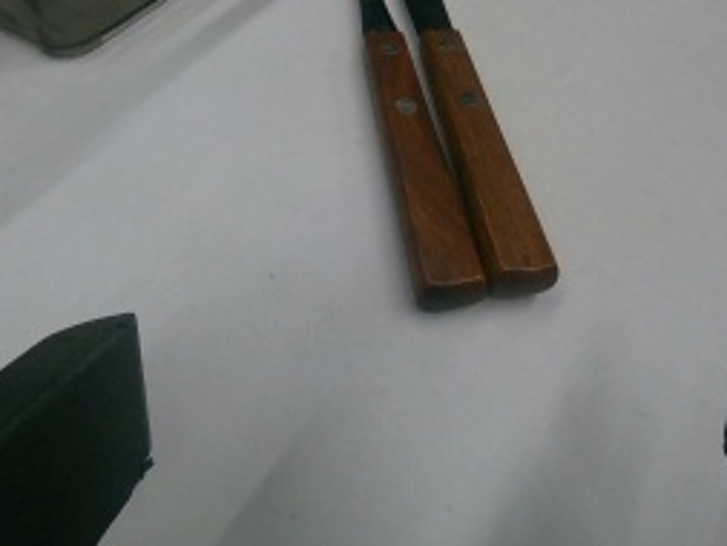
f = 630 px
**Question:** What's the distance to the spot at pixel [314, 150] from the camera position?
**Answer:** I'd say 0.178 metres.

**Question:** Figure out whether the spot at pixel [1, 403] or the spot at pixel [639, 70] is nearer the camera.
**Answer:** The spot at pixel [1, 403], it seems.

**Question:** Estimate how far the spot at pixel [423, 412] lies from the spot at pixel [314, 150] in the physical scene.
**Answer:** About 0.084 metres apart.

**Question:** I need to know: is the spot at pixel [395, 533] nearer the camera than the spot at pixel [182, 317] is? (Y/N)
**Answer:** Y

